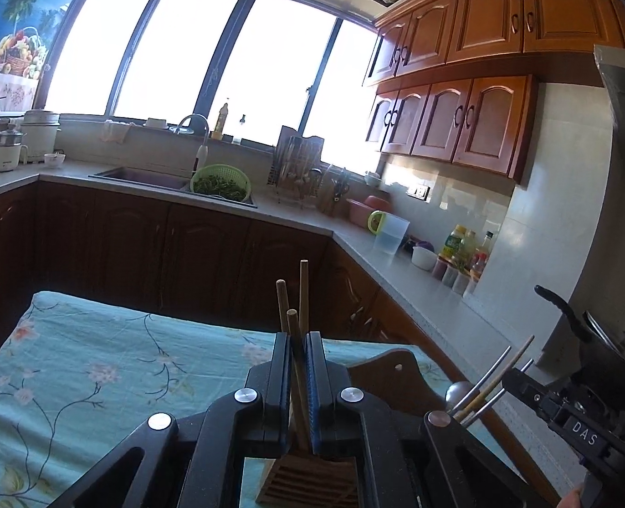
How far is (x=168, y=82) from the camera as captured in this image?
1374 millimetres

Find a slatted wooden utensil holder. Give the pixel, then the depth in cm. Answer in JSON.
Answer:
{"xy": [310, 482], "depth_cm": 15.3}

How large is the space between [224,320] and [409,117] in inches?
56.55

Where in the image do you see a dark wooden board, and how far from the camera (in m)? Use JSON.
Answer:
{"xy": [390, 370], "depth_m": 0.189}

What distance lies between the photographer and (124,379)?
253 mm

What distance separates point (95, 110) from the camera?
1.273 meters

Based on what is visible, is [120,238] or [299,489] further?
[120,238]

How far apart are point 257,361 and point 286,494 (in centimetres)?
22.4

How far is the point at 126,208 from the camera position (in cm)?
97.4

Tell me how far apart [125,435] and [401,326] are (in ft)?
2.276

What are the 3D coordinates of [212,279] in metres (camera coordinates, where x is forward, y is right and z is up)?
(1.190, -0.442, -0.112)

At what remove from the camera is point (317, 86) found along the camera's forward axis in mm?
1644

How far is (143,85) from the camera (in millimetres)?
1327

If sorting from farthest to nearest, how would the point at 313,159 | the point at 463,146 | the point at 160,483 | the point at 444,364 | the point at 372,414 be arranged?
the point at 313,159 → the point at 463,146 → the point at 444,364 → the point at 372,414 → the point at 160,483

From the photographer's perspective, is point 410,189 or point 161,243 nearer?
point 161,243

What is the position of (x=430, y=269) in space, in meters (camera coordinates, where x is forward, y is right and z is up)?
(1.146, 0.511, -0.061)

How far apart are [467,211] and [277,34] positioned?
1591 millimetres

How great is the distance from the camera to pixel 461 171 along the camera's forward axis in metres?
1.279

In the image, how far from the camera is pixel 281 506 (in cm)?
18.0
